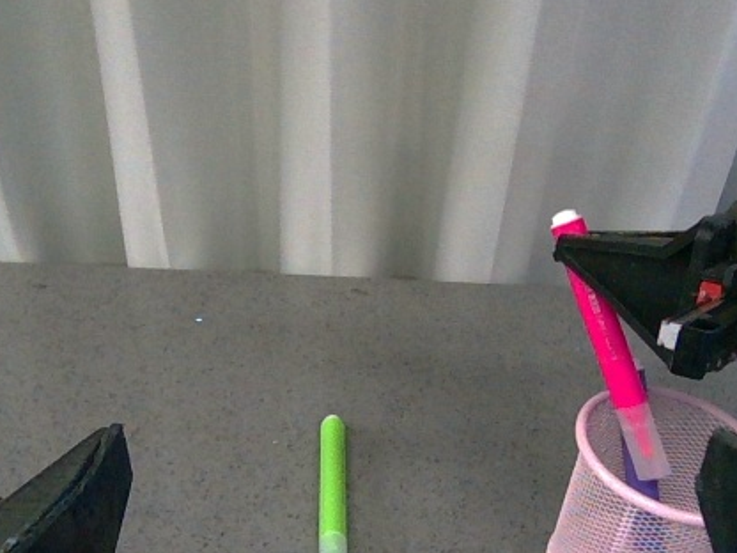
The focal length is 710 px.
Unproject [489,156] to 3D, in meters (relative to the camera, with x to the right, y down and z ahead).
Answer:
(0.101, -0.100, 0.603)

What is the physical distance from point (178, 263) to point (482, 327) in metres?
0.28

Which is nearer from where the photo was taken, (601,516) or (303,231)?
(601,516)

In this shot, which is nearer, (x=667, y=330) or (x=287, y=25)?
(x=667, y=330)

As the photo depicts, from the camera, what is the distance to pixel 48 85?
2.006ft

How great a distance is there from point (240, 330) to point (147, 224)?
13.9cm

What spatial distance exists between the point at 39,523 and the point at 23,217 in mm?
633

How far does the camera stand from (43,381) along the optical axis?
0.50 m

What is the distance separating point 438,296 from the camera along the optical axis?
0.64 m

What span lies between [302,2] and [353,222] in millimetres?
189

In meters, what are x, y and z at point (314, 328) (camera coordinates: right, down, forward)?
(-0.045, 0.043, 0.583)

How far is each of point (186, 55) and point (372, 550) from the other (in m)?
0.41

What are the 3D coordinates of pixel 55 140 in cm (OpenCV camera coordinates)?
(-28.5, -12.3, 63.7)

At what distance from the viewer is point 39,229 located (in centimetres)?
65.5

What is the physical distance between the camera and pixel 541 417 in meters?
0.50

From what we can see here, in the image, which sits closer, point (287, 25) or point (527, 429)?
point (527, 429)

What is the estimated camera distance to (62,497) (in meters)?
0.08

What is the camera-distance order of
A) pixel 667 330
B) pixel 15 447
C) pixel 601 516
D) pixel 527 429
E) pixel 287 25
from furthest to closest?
1. pixel 287 25
2. pixel 527 429
3. pixel 15 447
4. pixel 601 516
5. pixel 667 330

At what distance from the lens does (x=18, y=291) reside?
1.993 feet

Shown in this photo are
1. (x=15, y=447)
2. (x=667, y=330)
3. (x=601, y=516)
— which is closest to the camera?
(x=667, y=330)

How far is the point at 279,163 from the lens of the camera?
62.8cm

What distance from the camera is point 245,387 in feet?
1.68

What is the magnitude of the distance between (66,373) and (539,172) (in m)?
0.42
